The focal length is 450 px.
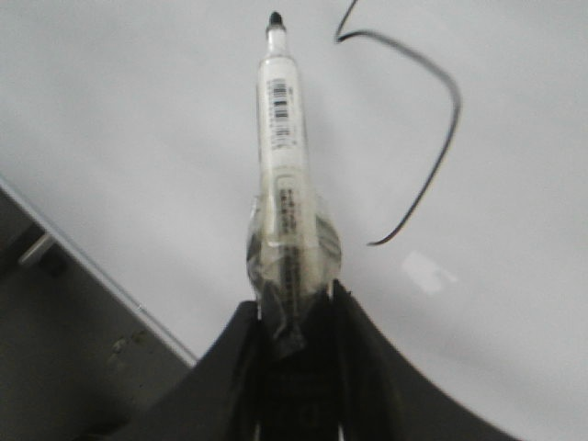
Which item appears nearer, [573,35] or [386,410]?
[386,410]

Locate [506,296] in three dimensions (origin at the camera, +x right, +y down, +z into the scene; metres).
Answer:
(0.097, 0.039, 0.205)

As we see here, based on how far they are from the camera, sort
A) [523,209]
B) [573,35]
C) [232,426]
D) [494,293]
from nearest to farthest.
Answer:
1. [232,426]
2. [573,35]
3. [523,209]
4. [494,293]

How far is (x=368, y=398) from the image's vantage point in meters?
0.073

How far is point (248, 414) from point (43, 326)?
123.7 centimetres

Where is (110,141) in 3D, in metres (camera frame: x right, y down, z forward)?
(-0.134, -0.051, 0.339)

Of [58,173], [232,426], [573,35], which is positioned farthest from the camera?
[58,173]

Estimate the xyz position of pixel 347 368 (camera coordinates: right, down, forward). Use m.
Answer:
(0.010, 0.029, 0.082)

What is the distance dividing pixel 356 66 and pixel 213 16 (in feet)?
0.283

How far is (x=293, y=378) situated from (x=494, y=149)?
13.6cm

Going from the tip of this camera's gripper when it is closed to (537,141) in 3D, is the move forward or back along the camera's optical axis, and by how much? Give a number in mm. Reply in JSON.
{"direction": "forward", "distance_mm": 56}

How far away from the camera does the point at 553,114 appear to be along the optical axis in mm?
166

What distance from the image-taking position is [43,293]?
115.3cm

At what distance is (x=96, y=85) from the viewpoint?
0.321 m

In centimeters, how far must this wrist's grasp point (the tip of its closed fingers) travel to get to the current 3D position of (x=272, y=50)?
7.7

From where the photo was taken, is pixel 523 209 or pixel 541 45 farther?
pixel 523 209

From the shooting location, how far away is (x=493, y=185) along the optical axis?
0.619 feet

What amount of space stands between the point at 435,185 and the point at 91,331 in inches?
43.41

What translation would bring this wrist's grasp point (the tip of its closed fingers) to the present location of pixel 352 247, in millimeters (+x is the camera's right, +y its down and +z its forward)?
(30, -11, 129)

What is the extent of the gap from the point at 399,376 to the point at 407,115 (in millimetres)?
143

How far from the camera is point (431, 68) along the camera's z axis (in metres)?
0.184

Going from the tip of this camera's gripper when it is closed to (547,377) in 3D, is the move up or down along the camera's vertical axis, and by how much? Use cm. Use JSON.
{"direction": "down", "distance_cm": 4.5}

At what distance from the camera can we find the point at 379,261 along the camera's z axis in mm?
238

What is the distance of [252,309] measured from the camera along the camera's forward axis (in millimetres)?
110

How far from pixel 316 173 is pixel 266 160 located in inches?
4.74

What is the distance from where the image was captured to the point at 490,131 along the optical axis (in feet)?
0.593

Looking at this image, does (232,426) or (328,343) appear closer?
(232,426)
